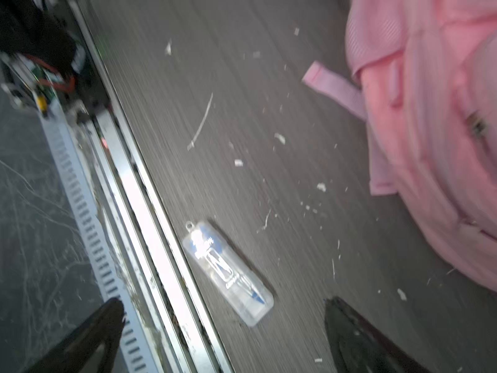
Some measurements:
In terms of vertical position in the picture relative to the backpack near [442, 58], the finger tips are further down.
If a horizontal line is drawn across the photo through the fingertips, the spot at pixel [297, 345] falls below it.
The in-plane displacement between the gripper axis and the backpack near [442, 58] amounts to 172 millimeters to the right and 100 millimeters up.
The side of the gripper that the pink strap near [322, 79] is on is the right.
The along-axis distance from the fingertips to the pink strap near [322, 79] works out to 227 millimeters.
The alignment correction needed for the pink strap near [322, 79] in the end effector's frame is 107 millimeters to the right and 84 millimeters up.
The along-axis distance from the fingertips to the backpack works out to 141 millimeters.
